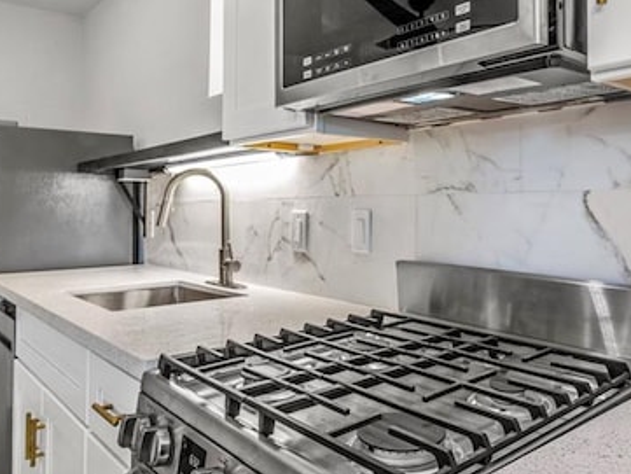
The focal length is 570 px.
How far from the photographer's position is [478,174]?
1.27 metres

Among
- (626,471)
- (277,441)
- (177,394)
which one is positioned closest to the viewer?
(626,471)

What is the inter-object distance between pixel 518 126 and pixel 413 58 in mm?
395

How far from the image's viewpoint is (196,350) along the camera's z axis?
1125 millimetres

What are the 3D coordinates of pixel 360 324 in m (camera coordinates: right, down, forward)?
(0.11, 0.20, 1.31)

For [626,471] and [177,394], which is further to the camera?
[177,394]

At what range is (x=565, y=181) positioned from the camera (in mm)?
1097

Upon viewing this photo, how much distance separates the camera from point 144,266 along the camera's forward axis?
9.42ft

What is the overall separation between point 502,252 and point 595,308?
25cm

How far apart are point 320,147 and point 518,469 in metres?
1.16

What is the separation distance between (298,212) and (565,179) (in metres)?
0.91

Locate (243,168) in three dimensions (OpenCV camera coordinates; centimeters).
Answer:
(-26, -25, 211)

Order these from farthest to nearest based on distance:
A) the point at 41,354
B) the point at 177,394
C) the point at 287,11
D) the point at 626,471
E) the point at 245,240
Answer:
the point at 245,240 → the point at 41,354 → the point at 287,11 → the point at 177,394 → the point at 626,471

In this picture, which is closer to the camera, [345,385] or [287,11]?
[345,385]

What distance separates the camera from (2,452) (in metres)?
2.29

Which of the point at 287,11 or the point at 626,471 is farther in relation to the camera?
the point at 287,11

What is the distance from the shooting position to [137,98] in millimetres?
3038

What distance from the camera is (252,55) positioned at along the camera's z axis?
1411 millimetres

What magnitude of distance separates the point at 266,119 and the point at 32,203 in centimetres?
170

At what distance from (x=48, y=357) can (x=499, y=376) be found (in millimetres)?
1323

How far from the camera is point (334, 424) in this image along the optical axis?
79cm

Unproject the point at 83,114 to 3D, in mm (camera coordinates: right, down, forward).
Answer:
(-1496, -802, 3802)

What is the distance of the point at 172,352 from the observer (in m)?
1.17
